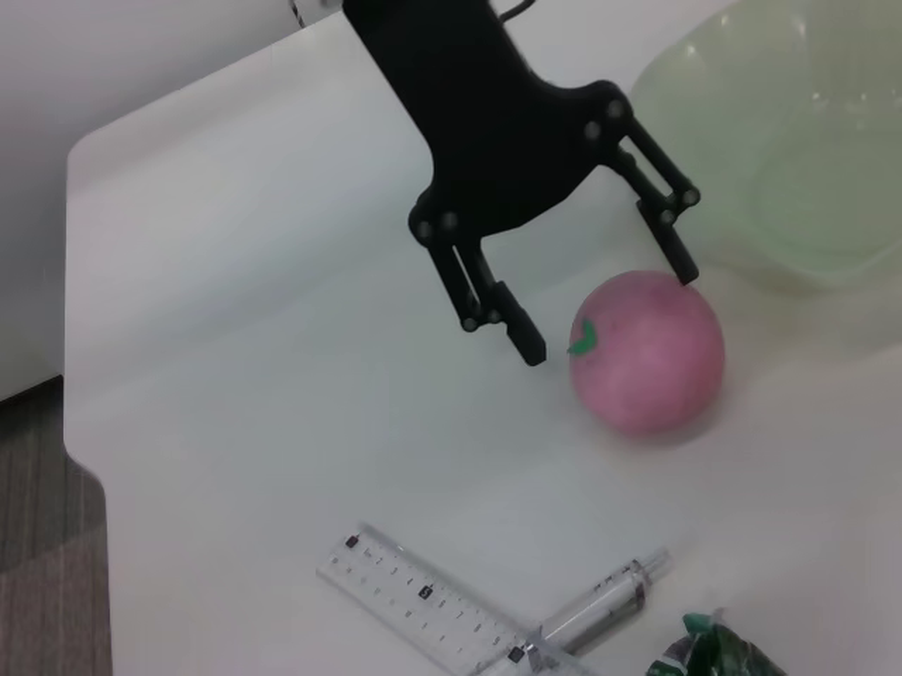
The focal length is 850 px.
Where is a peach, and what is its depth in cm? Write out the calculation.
Pixel: (651, 355)
Edge pixels: (646, 271), (646, 437)
Apparent size = 437 − 271 = 166 px
True size ≈ 6.8 cm
Distance from the camera = focal length × true size / apparent size = 850 × 6.8 / 166 = 34.8 cm
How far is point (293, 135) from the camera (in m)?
0.645
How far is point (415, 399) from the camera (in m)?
0.422
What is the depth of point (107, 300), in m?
0.569
